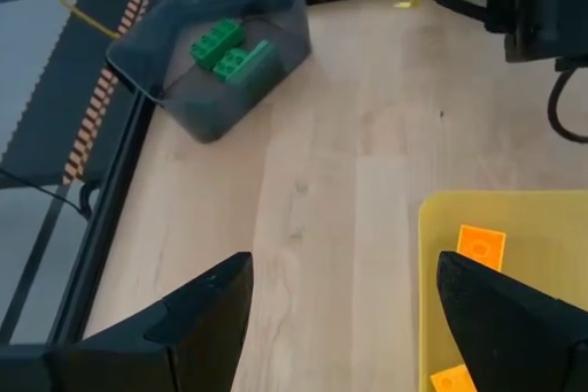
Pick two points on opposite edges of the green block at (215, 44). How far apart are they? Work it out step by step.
Real size ≈ 6.6 cm
Edges: (195, 61), (238, 25)
Apparent size = √((238 - 195)² + (61 - 25)²) = 56 px
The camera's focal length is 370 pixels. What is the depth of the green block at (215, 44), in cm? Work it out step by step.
Distance from the camera = focal length × real size / apparent size = 370 × 6.6 / 56 = 43.6 cm
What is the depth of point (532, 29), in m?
0.21
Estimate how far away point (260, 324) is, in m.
0.31
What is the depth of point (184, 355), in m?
0.06
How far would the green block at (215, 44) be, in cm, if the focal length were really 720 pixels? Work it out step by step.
Distance from the camera = focal length × real size / apparent size = 720 × 6.6 / 56 = 84.9 cm
